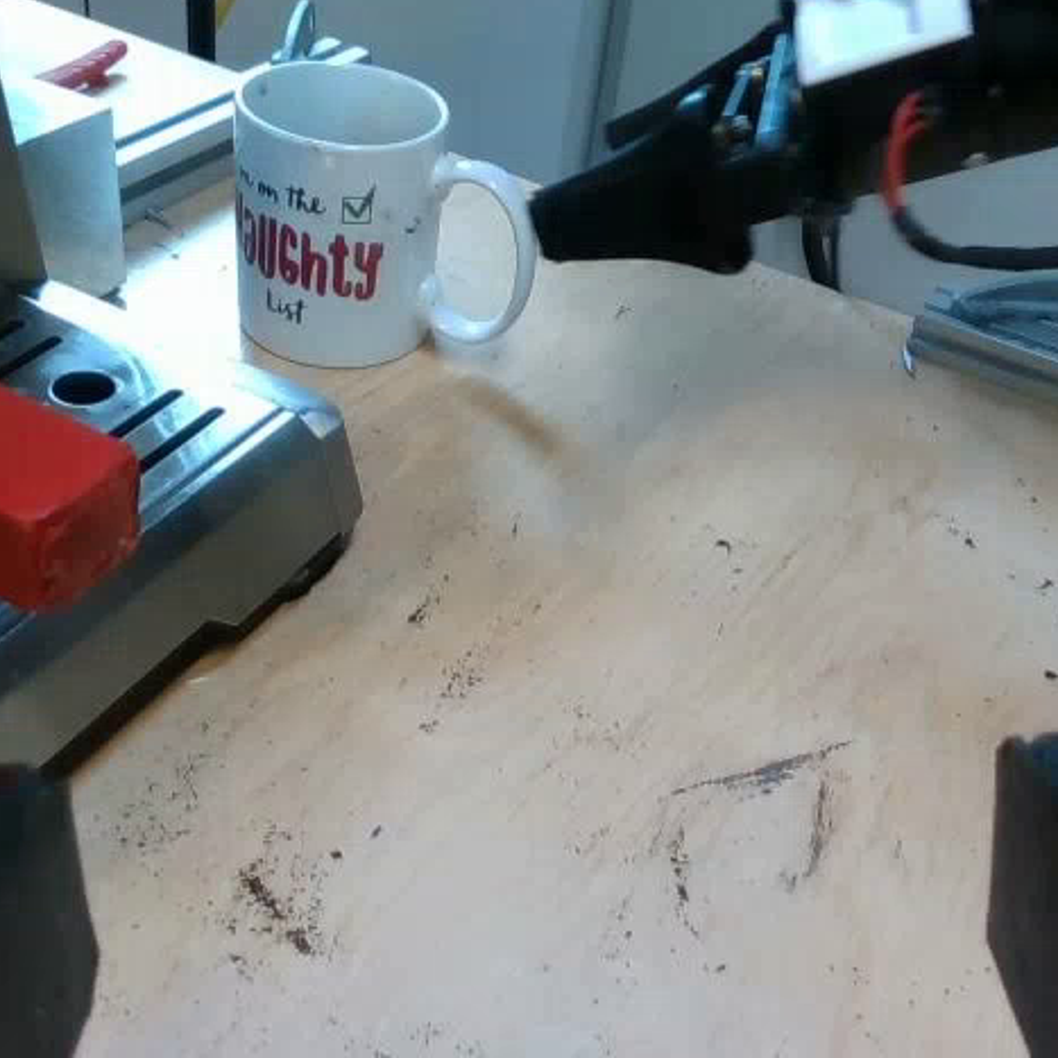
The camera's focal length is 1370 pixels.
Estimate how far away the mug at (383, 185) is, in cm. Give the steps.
Real size ≈ 11.8 cm
Opposite edges: (382, 69), (386, 362)
Size in pixels = √((386 - 382)² + (362 - 69)²) = 293 px
Depth = focal length × real size / size in pixels = 1370 × 11.8 / 293 = 55.2 cm
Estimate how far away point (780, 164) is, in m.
0.401
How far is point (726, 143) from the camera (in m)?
0.409
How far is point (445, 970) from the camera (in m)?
0.346
